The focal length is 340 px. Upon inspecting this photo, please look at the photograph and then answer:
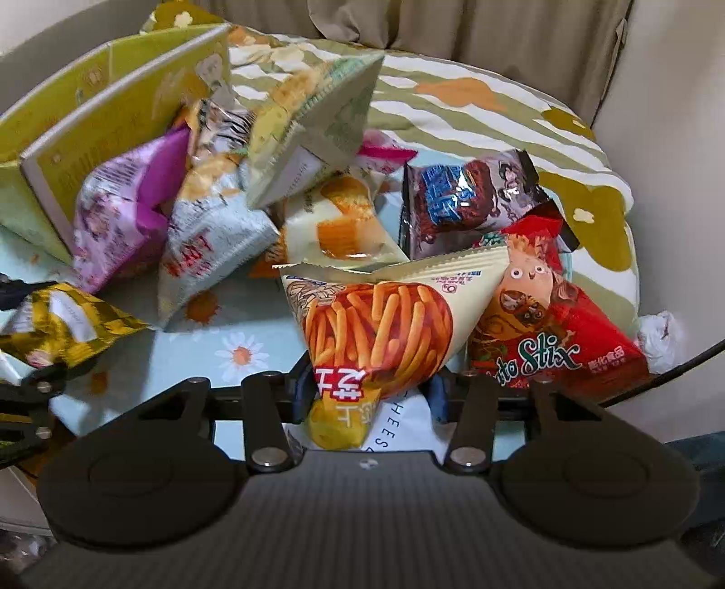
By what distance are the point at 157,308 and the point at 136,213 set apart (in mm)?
78

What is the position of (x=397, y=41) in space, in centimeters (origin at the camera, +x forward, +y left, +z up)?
(109.0, -11.6, 95.5)

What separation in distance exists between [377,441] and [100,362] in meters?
0.213

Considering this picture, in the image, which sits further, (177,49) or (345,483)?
(177,49)

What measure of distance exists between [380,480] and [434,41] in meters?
1.443

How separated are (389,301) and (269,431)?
0.067 meters

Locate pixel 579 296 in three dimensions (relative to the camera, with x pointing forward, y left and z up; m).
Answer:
(0.152, -0.111, -0.007)

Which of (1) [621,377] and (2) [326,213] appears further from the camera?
(2) [326,213]

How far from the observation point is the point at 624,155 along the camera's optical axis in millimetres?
836

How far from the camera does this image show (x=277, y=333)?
21.5 cm

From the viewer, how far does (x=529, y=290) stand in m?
0.150

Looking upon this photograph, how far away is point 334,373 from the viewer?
0.108 metres

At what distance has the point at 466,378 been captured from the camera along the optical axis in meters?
0.101

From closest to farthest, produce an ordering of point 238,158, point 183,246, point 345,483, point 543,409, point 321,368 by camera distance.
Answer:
point 345,483, point 543,409, point 321,368, point 183,246, point 238,158

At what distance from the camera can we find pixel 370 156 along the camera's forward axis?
27.4 centimetres

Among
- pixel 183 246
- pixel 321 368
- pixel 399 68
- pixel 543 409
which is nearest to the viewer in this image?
pixel 543 409

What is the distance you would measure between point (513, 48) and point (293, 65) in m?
0.838

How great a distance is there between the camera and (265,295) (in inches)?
9.11

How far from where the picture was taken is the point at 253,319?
22.0cm

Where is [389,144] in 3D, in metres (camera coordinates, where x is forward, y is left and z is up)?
(0.278, -0.018, 0.120)

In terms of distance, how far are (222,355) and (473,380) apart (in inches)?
6.55

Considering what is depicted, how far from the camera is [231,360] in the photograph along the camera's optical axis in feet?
0.660
